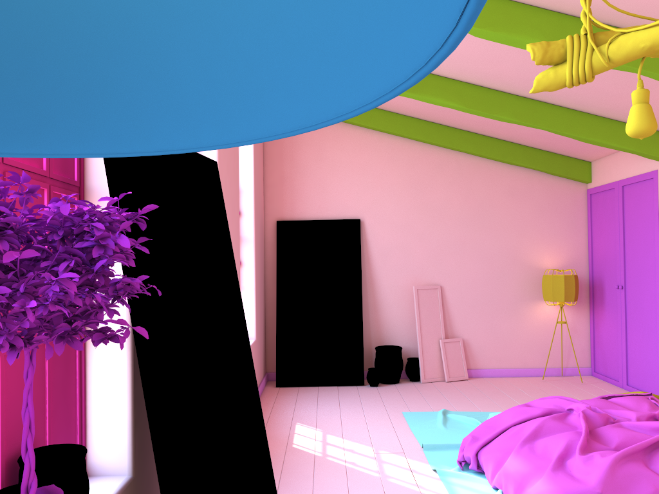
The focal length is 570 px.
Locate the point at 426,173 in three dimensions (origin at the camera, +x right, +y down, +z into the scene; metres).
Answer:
(1.34, -1.10, 7.91)

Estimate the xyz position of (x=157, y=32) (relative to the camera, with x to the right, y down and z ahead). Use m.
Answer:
(-0.14, -0.18, 0.46)

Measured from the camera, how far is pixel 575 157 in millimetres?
7778

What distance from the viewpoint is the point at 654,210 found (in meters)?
6.35

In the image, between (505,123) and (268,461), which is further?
(505,123)

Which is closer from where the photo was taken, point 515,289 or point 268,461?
point 268,461

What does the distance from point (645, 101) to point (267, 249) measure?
6182 mm

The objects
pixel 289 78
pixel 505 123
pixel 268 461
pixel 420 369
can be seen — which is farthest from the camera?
pixel 420 369

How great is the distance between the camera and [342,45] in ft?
1.16

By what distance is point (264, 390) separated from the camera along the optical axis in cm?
725

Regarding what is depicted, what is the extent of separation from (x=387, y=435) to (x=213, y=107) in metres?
5.20

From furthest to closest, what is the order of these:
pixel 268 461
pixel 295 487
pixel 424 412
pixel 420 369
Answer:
pixel 420 369
pixel 424 412
pixel 295 487
pixel 268 461

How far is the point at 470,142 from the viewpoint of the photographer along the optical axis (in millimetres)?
7779

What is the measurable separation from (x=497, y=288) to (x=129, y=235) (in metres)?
6.51

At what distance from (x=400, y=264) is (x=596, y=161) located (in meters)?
2.95

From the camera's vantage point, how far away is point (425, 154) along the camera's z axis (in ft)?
25.9

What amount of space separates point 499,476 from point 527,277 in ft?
14.6

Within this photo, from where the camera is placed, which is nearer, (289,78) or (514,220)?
(289,78)

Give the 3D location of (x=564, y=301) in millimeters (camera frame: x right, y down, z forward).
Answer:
(3032, 626, 7377)

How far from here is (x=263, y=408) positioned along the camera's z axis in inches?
249

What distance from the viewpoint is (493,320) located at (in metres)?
7.87

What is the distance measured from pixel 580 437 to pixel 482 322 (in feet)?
13.2

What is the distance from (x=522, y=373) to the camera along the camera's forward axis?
7.84 meters
